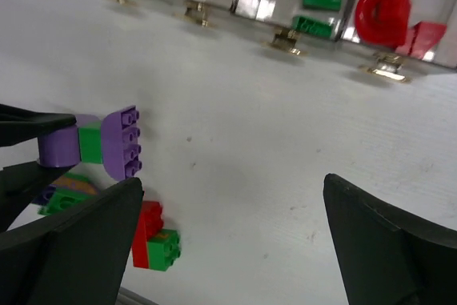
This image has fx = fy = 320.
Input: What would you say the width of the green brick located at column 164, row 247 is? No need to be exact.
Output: 0.03 meters
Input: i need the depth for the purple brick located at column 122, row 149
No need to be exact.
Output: 0.26 meters
